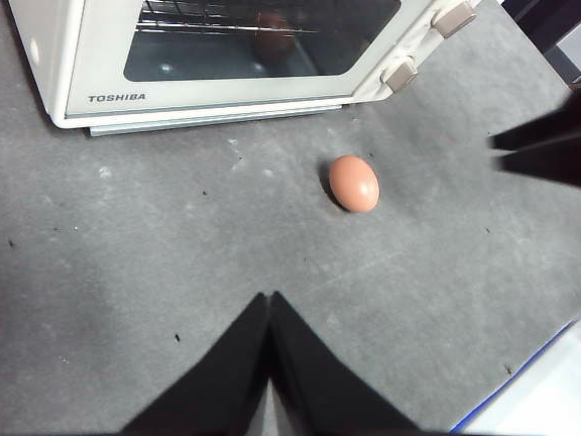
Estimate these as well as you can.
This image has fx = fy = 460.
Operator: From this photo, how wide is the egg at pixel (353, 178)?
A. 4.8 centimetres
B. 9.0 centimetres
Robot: A.
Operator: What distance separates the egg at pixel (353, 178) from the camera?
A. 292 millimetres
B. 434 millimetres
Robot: B.
